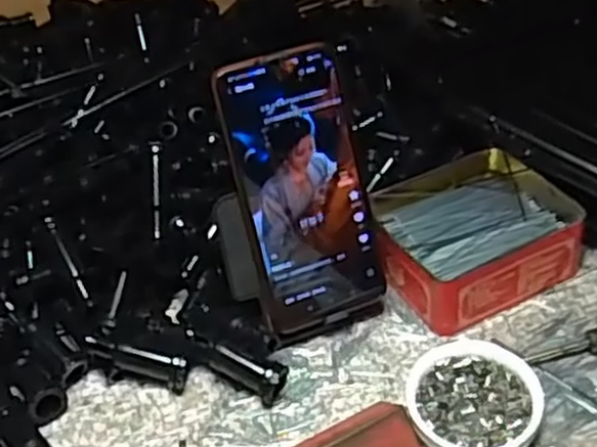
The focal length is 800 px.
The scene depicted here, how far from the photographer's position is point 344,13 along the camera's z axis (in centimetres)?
74.8

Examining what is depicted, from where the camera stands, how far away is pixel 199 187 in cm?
57.1

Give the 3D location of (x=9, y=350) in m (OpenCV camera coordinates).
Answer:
(-0.182, 0.079, 0.508)

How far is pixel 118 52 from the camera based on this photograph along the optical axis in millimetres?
640

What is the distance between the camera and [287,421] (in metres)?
0.47

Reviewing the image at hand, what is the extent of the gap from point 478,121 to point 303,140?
0.15m

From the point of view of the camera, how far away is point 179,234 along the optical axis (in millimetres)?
542

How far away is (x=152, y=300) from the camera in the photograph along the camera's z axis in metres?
0.53

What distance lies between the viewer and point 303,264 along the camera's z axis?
49.7 cm

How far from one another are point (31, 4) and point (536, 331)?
0.46m

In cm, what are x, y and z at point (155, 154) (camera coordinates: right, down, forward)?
(-9.8, -4.7, 54.3)

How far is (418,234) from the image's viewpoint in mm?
548

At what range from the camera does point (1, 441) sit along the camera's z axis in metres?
0.47

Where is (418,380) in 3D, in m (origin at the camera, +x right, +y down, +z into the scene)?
(0.068, 0.089, 0.462)

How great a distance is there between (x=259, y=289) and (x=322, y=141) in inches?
3.91

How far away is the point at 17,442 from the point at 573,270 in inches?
14.39

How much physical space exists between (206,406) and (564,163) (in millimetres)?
277

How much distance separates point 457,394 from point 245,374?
0.405 feet
